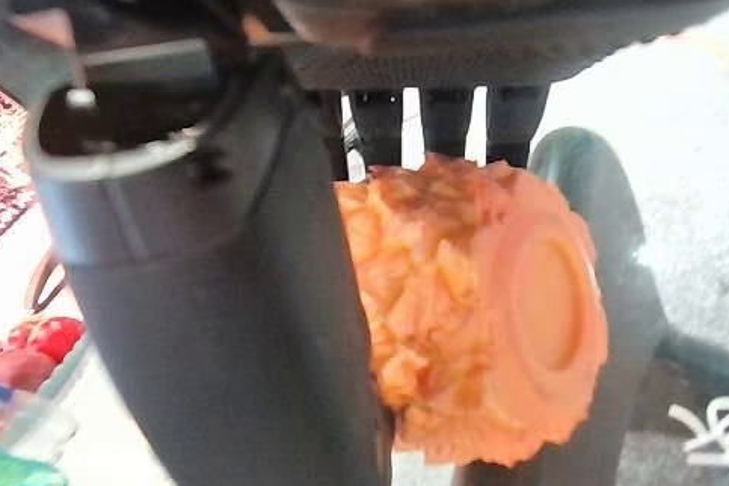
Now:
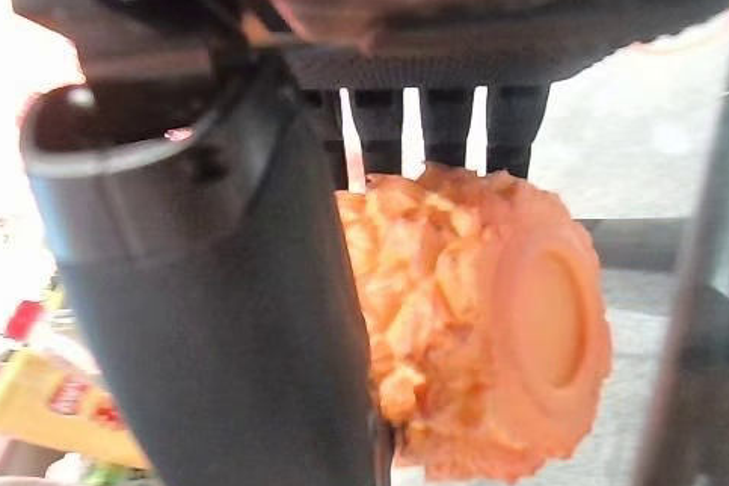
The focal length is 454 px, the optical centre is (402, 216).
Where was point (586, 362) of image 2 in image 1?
moved
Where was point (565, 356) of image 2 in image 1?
moved
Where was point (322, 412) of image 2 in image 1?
on the gripper
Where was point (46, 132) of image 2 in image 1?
on the gripper
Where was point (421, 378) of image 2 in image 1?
moved
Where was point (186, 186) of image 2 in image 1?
on the gripper
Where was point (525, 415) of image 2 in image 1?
moved
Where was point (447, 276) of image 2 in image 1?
moved
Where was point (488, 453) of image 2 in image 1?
moved
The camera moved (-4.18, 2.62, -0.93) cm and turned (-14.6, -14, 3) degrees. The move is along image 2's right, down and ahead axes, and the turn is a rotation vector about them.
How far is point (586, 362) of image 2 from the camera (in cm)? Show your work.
Same point in image 1: it moved, so can't triangulate
Depth by eye ≈ 10.2 cm
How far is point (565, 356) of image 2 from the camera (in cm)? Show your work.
Same point in image 1: it moved, so can't triangulate
Depth by eye ≈ 10.0 cm
